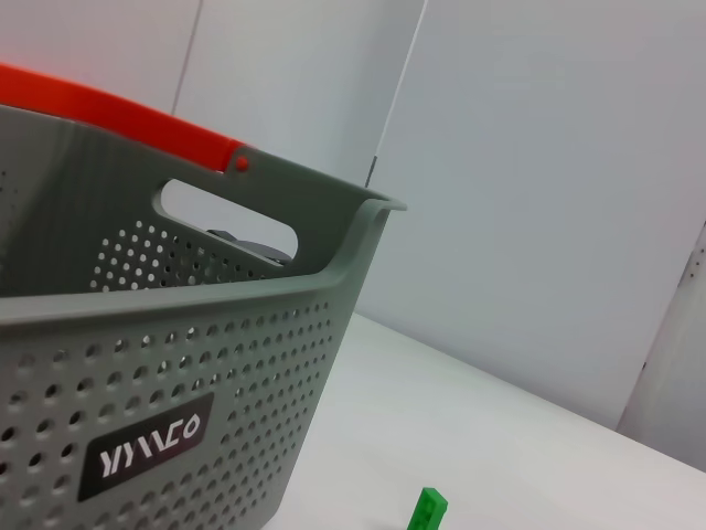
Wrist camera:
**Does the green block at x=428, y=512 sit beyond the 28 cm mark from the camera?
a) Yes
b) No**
a) Yes

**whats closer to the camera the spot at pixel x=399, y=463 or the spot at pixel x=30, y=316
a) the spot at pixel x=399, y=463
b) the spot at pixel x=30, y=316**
b) the spot at pixel x=30, y=316

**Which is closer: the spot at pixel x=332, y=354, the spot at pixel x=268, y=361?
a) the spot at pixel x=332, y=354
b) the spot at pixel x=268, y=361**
b) the spot at pixel x=268, y=361

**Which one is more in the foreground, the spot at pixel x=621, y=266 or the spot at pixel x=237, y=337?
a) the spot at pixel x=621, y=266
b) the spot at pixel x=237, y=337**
b) the spot at pixel x=237, y=337

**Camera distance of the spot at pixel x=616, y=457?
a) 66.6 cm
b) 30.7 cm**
a) 66.6 cm

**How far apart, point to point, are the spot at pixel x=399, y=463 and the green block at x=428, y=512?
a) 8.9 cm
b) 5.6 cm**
a) 8.9 cm

